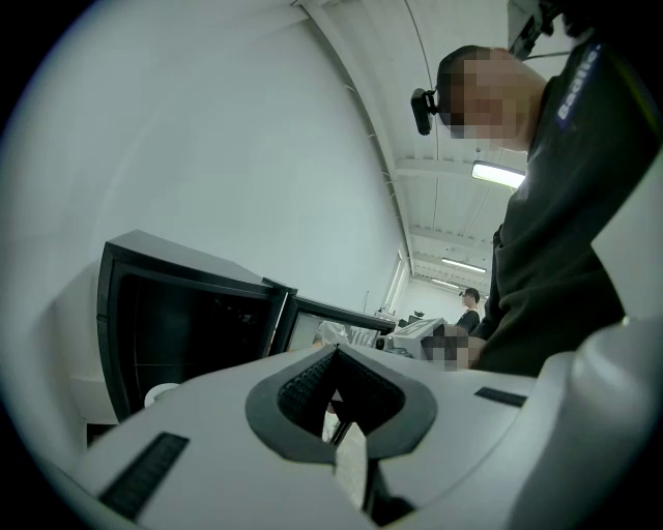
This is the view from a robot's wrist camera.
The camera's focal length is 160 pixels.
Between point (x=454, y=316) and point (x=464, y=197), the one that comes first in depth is point (x=464, y=197).
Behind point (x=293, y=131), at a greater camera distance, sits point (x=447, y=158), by 0.72 m.
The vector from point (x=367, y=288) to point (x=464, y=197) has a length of 2.18 m.
